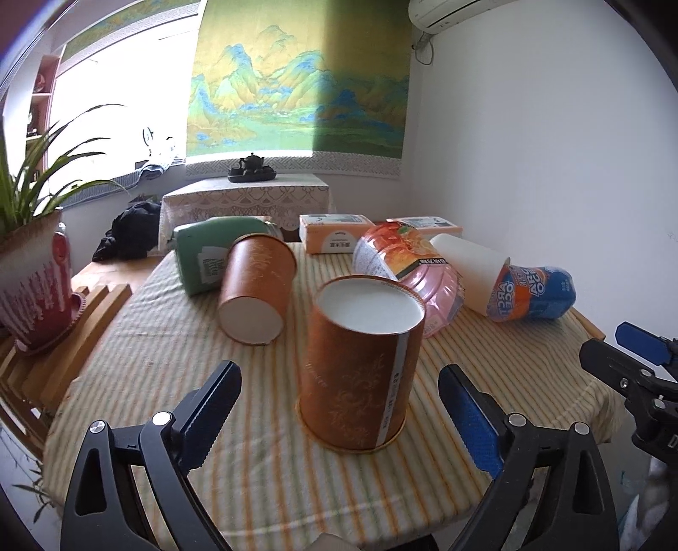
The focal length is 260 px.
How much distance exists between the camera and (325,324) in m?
0.11

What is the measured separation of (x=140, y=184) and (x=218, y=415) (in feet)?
6.55

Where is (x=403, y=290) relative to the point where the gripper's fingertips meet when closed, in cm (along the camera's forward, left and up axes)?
(0.6, -3.4, 3.4)

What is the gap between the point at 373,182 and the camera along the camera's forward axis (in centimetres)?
173.2

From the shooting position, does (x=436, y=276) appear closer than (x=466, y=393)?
No

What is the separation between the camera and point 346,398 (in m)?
0.12

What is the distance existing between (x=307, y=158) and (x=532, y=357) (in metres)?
1.69

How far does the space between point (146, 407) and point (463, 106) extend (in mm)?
1656

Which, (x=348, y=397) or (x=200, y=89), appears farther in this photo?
(x=200, y=89)

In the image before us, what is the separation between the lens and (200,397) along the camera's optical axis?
7.8cm

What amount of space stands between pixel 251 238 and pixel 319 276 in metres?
0.12

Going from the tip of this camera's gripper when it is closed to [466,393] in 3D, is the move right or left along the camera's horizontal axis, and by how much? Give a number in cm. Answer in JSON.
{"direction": "right", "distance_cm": 4.7}

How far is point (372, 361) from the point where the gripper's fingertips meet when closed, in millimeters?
28

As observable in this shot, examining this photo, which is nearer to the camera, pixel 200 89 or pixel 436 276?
pixel 436 276

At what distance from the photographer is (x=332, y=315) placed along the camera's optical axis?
0.11 metres

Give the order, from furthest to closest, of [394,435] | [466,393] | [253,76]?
1. [253,76]
2. [394,435]
3. [466,393]

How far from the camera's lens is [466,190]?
1199mm

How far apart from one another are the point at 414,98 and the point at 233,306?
1.96m

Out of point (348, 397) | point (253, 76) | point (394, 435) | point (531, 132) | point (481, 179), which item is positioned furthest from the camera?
point (253, 76)

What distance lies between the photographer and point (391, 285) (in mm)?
141

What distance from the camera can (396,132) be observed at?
1.57 m

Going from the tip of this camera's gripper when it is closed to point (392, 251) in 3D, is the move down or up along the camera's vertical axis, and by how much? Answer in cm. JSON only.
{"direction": "up", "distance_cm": 6.7}

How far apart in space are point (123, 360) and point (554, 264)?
115.0 cm

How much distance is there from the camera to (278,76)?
1.23 metres

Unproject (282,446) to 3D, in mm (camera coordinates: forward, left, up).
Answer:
(133, 35, -95)

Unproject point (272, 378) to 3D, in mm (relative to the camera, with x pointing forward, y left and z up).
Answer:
(182, 51, -67)

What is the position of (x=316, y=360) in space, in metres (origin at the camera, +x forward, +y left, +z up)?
(0.122, 0.012, -0.035)
